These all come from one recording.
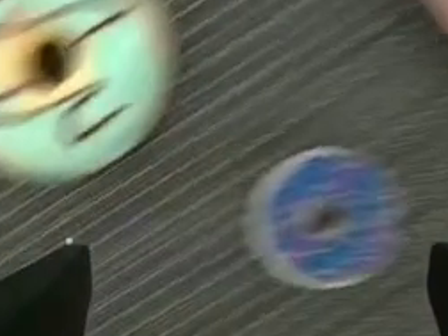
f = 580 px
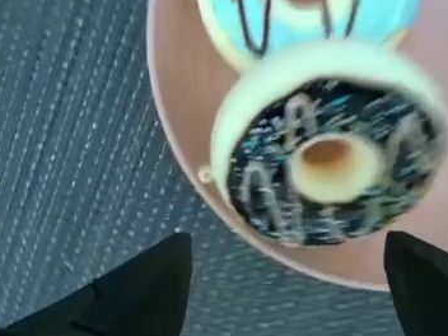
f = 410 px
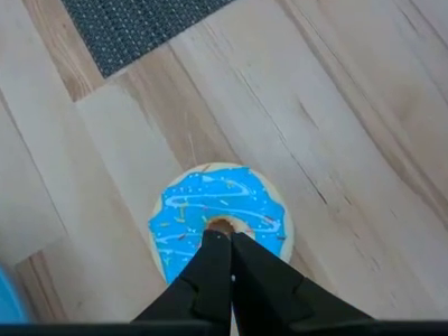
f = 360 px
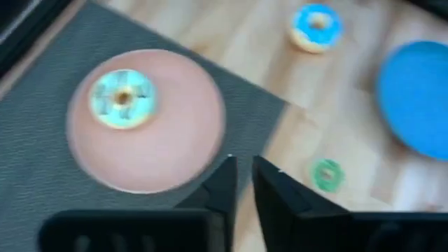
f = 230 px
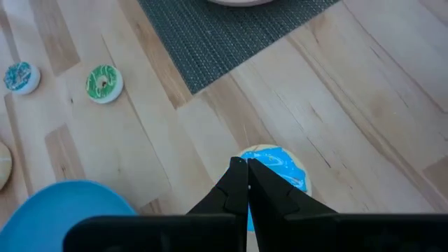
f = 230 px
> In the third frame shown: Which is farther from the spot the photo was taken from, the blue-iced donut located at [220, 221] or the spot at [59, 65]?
The spot at [59, 65]
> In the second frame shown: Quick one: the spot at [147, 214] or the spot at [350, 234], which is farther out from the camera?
The spot at [147, 214]
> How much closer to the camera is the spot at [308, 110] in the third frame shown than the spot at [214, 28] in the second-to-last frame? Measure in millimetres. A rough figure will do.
128 millimeters
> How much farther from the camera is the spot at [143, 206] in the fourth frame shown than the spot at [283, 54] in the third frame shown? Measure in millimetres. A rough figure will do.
48 millimeters
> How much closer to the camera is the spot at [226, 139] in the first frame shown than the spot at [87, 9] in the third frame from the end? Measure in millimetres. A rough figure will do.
44 millimeters
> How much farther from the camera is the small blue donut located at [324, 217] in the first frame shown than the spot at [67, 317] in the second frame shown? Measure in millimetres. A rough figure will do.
137 millimeters
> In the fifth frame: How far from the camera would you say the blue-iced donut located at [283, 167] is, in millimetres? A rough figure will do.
About 205 millimeters
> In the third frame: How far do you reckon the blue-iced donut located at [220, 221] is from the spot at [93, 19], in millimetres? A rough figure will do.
About 175 millimeters
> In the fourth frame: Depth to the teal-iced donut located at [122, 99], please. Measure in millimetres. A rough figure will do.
About 291 millimeters
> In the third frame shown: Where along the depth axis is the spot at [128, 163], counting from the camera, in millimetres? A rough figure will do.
About 239 millimeters
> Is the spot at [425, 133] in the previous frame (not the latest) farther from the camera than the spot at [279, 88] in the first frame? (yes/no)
Yes
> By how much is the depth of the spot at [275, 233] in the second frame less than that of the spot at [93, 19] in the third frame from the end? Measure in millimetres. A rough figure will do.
106 millimeters
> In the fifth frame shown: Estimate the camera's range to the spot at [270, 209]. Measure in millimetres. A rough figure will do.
About 67 millimeters
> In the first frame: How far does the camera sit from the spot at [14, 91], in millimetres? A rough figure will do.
About 196 millimeters
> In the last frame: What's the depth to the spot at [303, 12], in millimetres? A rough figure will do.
About 265 millimeters
